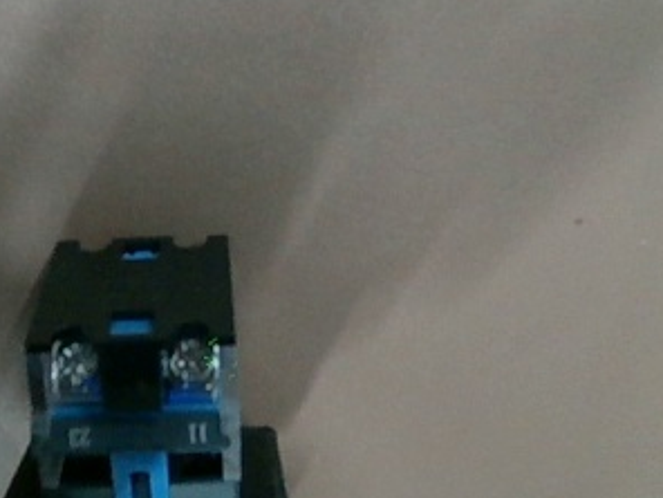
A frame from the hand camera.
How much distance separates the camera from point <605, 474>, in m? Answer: 0.21 m
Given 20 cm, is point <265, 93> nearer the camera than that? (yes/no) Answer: Yes
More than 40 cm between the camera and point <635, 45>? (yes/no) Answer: No
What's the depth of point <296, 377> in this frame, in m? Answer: 0.17 m
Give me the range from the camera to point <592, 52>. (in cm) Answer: 17 cm
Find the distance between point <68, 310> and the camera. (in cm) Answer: 13 cm
